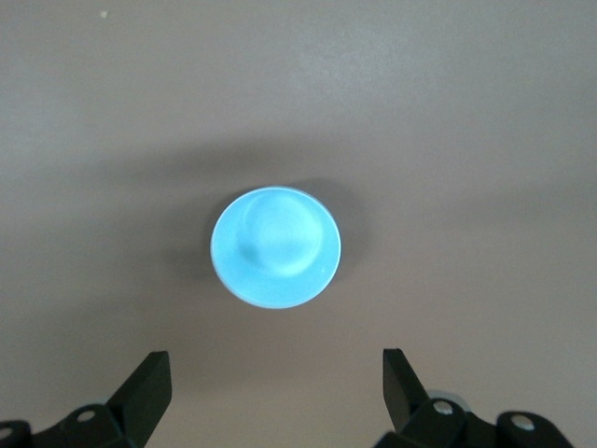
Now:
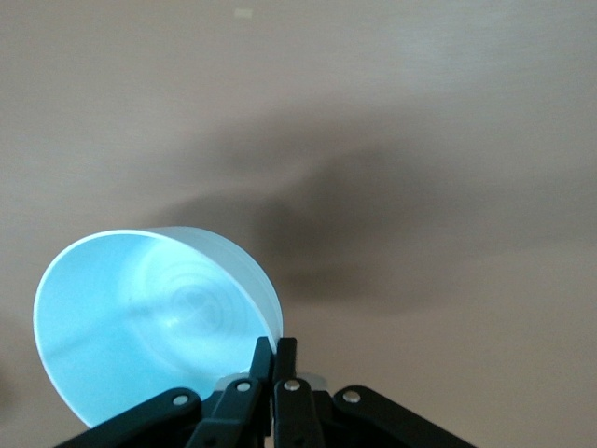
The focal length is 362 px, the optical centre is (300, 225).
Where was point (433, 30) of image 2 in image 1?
[238, 47]
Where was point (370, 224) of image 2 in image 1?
[199, 171]
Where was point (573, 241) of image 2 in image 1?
[321, 190]
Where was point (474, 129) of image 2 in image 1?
[263, 113]
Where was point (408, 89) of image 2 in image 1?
[223, 81]
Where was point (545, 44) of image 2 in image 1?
[300, 68]
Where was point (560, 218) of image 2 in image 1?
[314, 175]
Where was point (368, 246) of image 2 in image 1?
[197, 187]
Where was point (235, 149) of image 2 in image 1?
[102, 107]
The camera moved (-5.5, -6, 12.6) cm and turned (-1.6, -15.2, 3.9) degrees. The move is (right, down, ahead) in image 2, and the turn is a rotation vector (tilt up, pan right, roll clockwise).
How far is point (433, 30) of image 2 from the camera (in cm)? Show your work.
Match in image 1: (238, 47)
Lens distortion: small
Corrected for the turn = (238, 47) rotated by (1.6, 15.2, -3.9) degrees = (322, 38)
Shift in x = 322 - 433 = -111 px
Pixels from centre = 322 - 300 = 22 px
Depth = (focal length * move right - pixels from centre * move ahead) / shift = (362 * (-5.5) - 22 * 12.6) / (-111) = (-1991 - 277.2) / (-111) = -2268.2 / (-111) = 20.4 cm
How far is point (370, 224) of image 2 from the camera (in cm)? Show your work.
Match in image 1: (199, 171)
Lens distortion: small
Corrected for the turn = (199, 171) rotated by (1.6, 15.2, -3.9) degrees = (294, 166)
Shift in x = 294 - 370 = -76 px
Pixels from centre = 294 - 300 = -6 px
Depth = (focal length * move right - pixels from centre * move ahead) / shift = (362 * (-5.5) - (-6) * 12.6) / (-76) = (-1991 - (-75.6)) / (-76) = -1915.4 / (-76) = 25.2 cm
